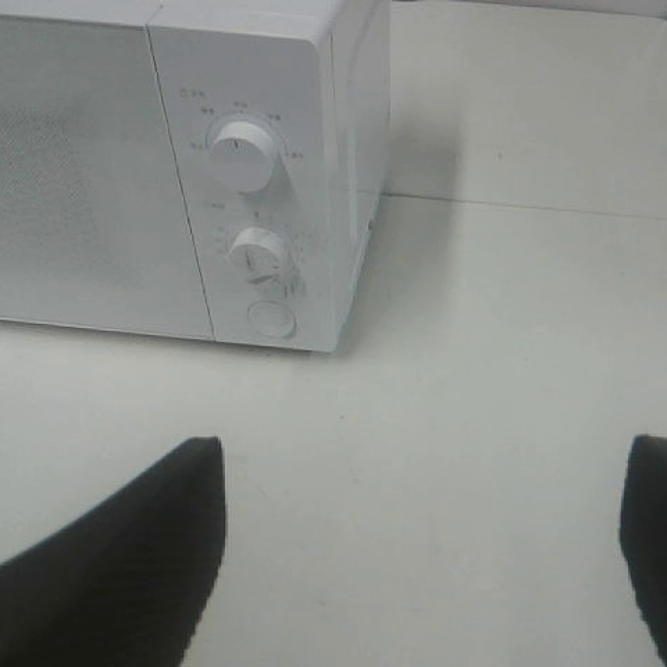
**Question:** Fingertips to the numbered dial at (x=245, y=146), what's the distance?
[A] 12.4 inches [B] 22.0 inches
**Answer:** A

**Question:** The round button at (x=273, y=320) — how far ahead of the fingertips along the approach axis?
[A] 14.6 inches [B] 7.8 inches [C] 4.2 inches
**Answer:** A

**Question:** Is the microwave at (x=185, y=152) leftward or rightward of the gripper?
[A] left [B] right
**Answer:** A

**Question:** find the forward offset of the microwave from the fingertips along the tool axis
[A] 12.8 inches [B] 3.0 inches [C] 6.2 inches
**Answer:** A

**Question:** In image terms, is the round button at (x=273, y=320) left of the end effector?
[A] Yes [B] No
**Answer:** A

